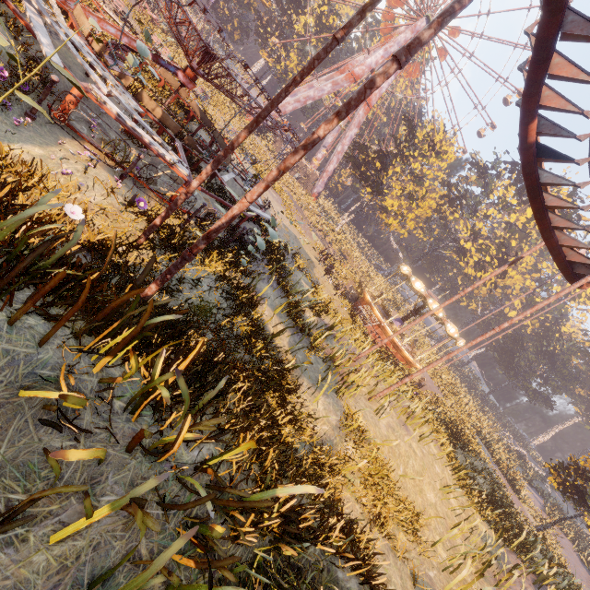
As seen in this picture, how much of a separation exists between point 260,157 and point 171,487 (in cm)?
3540

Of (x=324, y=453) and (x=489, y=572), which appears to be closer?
(x=324, y=453)

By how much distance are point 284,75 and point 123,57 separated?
50080 millimetres

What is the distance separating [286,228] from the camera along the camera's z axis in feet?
68.8

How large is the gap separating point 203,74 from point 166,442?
1372 centimetres

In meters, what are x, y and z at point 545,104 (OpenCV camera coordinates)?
(5.71, -4.35, 6.73)

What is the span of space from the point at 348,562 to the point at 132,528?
318 cm

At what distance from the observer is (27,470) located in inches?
94.5

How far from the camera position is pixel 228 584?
3094 millimetres

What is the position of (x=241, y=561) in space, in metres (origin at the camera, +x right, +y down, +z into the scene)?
(-0.57, 2.86, 3.17)

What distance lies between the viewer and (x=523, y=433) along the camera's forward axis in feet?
209

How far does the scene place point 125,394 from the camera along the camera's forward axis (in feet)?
10.2

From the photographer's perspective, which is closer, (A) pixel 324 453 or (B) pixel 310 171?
(A) pixel 324 453

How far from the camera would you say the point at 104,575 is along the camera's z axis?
223 centimetres

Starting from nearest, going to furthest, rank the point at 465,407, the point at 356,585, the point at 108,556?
the point at 108,556, the point at 356,585, the point at 465,407

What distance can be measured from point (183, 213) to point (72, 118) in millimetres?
3808

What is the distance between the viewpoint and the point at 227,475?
133 inches

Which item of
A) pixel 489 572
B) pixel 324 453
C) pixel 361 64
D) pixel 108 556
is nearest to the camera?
pixel 108 556

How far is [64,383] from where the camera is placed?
2715 millimetres

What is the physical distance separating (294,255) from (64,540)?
15987mm

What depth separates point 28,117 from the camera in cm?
647

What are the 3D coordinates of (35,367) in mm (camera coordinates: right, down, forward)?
(-2251, 628, 2559)

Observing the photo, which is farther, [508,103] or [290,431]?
[508,103]
